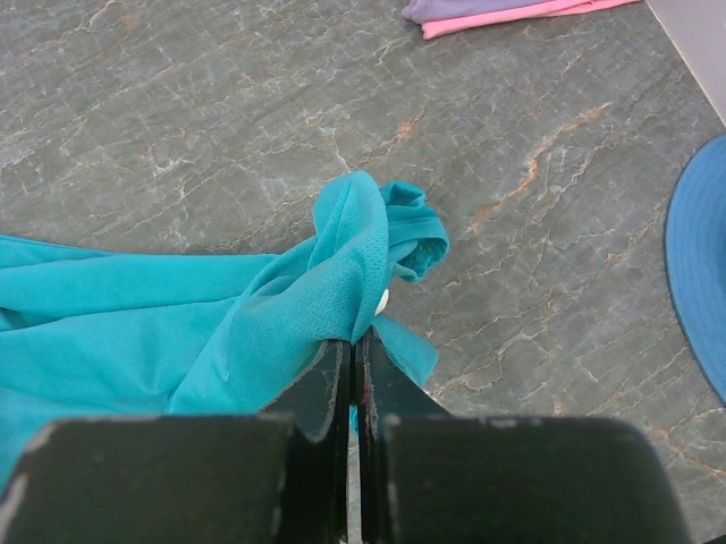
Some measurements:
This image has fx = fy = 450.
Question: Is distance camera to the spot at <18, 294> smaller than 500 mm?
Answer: Yes

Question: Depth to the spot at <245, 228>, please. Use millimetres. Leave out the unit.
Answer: 360

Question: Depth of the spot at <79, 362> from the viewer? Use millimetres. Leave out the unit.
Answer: 300

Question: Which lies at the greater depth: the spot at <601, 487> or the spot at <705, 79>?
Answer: spot at <705, 79>

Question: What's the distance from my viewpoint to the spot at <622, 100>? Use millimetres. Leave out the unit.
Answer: 391

